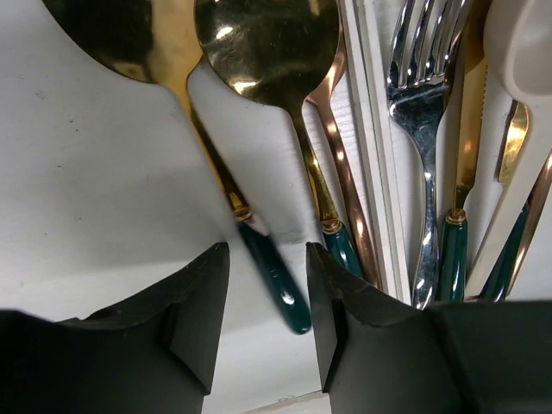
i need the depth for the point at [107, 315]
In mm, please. Approx. 71 millimetres
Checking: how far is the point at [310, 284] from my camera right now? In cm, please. Approx. 13.1 centimetres
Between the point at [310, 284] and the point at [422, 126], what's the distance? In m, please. Approx. 0.075 metres
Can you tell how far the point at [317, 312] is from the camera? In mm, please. Approx. 104 millimetres
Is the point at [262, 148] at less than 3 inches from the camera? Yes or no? No
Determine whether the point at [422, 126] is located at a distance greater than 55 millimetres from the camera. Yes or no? Yes
